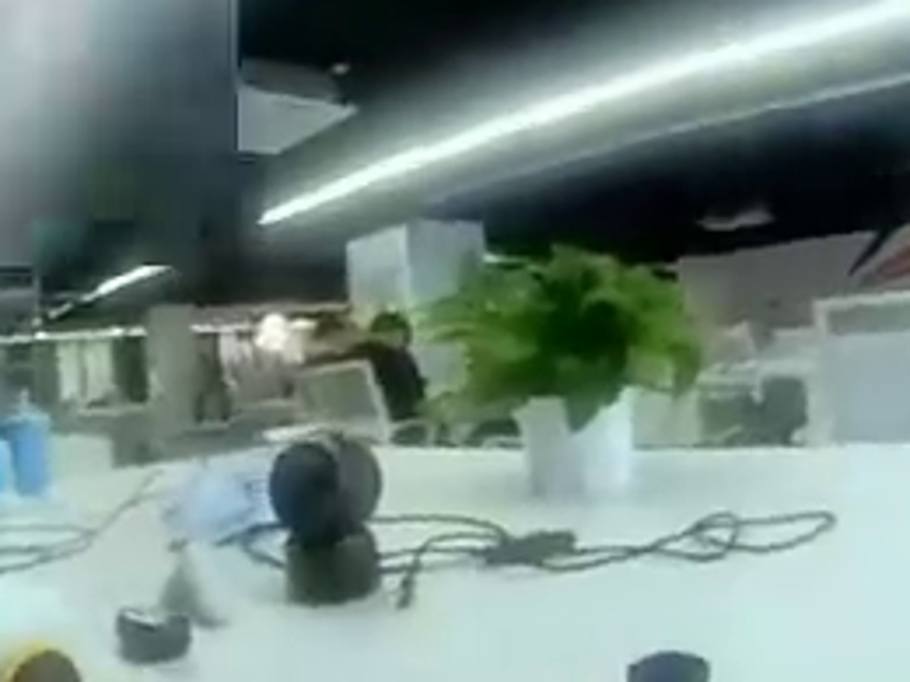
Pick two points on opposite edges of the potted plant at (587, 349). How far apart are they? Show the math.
Physical size ≈ 25.9 cm
Edge pixels: (507, 411), (674, 284)
Apparent size = sqrt((674 - 507)^2 + (411 - 284)^2) = 210 px
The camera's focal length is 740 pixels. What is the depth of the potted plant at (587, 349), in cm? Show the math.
Depth = focal length * physical size / apparent size = 740 * 25.9 / 210 = 91.3 cm
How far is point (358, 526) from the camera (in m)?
0.60
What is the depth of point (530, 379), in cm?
88.2
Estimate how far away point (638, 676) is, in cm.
22.2
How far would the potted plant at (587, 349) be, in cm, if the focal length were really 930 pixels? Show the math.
Depth = focal length * physical size / apparent size = 930 * 25.9 / 210 = 114.7 cm
